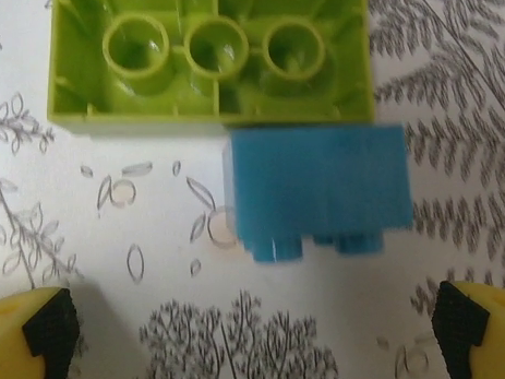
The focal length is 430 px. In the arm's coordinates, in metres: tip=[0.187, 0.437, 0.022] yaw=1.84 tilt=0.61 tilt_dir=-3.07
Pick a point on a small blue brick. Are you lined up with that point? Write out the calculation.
Small blue brick: at (319, 190)
Spot straight below the gripper: (251, 298)
Error right in the image ≈ 0.008 m
Error up in the image ≈ 0.024 m
Image right, in the arm's axes = (cos(yaw), sin(yaw)) = (cos(1.84), sin(1.84)) = (-0.266, 0.964)
Image up, in the arm's axes = (-sin(yaw), cos(yaw)) = (-0.964, -0.266)
Move = error right × image right + error up × image up = 0.008 × (-0.266, 0.964) + 0.024 × (-0.964, -0.266) = (-0.025, 0.001) m
Goal = tip + move = (0.187, 0.437) + (-0.025, 0.001) = (0.162, 0.438) m
Length of the move = √((-0.025)² + 0.001²) = 0.025 m
Lined up (within 0.02 m)? 0.025 ≥ 0.02, so no
